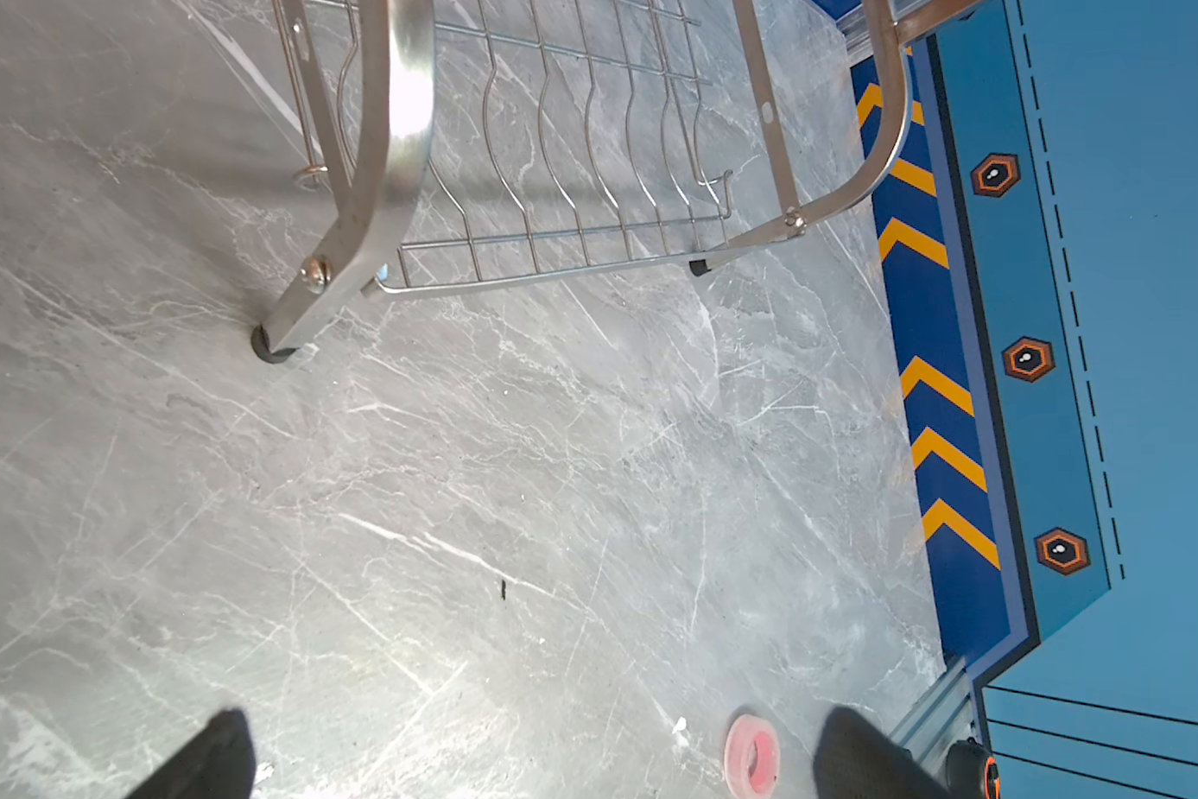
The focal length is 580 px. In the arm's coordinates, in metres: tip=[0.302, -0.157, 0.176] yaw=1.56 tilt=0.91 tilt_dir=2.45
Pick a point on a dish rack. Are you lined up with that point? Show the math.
Dish rack: pixel (494, 181)
Where the gripper would land if it went straight down: (257, 627)
Error right in the image ≈ 0.102 m
Error up in the image ≈ 0.209 m
Image right, in the arm's axes = (cos(yaw), sin(yaw)) = (cos(1.56), sin(1.56)) = (0.011, 1.000)
Image up, in the arm's axes = (-sin(yaw), cos(yaw)) = (-1.000, 0.011)
Move = error right × image right + error up × image up = 0.102 × (0.011, 1.000) + 0.209 × (-1.000, 0.011) = (-0.208, 0.104) m
New position = tip + move = (0.302, -0.157) + (-0.208, 0.104) = (0.094, -0.053) m
Distance to move = √((-0.208)² + 0.104²) = 0.233 m
Lined up (within 0.02 m)? 0.233 ≥ 0.02, so no
